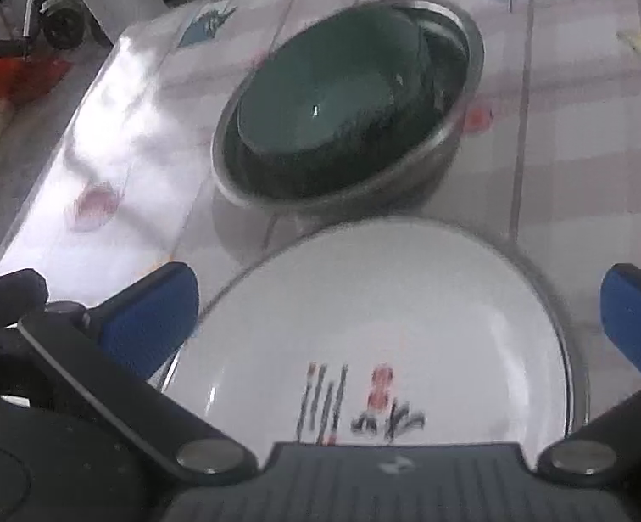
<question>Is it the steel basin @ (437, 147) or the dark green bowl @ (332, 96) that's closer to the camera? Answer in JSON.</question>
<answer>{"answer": "steel basin"}</answer>
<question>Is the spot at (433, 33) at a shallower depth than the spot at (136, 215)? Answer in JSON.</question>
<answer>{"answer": true}</answer>
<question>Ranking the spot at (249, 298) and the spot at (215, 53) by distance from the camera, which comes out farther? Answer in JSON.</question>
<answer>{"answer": "spot at (215, 53)"}</answer>
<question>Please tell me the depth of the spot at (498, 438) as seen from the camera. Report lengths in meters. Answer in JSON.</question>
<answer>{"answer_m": 0.230}</answer>
